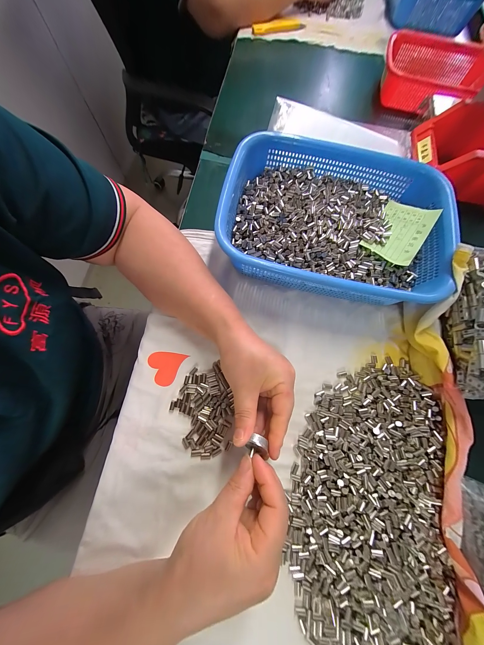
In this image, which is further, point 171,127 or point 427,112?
point 171,127

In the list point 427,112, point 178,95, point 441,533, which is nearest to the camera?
point 441,533

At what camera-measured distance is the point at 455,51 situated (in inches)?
17.01

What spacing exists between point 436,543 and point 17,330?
428mm

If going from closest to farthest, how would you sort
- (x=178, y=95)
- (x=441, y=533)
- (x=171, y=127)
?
(x=441, y=533)
(x=178, y=95)
(x=171, y=127)

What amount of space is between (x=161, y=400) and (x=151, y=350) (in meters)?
0.064

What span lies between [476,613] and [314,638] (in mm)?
144

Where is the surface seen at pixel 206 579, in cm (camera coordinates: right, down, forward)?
(-2.4, 17.2, 14.5)

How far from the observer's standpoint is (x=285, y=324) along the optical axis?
0.965 ft

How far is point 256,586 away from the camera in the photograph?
14.3 cm

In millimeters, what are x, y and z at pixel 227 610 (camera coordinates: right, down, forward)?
(-10, 189, 142)

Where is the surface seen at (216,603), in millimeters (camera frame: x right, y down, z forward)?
(-17, 184, 142)

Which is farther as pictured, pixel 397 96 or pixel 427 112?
pixel 397 96

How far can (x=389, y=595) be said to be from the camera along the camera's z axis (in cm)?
20.6

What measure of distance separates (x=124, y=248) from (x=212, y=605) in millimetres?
308

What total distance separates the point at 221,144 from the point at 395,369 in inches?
17.98

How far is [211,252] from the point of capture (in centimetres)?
31.2

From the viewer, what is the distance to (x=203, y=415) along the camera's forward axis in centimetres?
25.4

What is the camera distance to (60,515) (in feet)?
1.069

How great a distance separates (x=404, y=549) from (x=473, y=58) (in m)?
0.817

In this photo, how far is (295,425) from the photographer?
26.4 centimetres

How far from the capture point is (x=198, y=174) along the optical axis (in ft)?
1.173

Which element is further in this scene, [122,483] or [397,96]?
[397,96]
